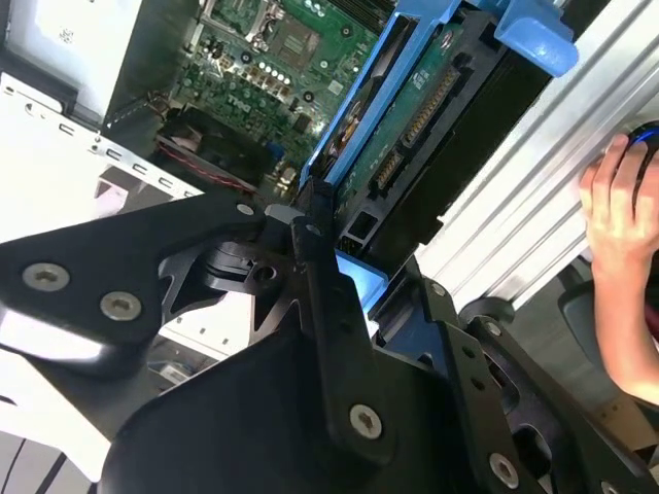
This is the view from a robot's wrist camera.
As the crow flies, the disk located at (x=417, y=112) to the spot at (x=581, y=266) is 813 millimeters.
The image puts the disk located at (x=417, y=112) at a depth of 113 millimeters.
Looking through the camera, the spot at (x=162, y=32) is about 338 millimeters away.
